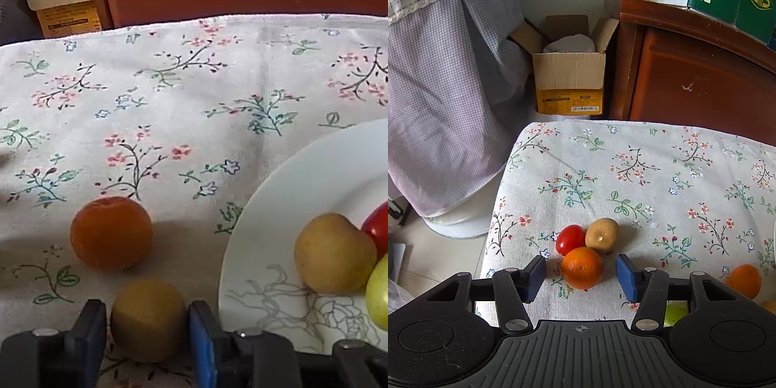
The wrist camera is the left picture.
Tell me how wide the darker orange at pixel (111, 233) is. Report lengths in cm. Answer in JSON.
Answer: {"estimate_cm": 3.4}
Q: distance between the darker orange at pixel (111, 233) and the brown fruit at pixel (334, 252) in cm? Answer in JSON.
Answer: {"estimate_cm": 8.4}
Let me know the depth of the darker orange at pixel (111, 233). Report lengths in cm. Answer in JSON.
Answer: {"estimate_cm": 18.3}
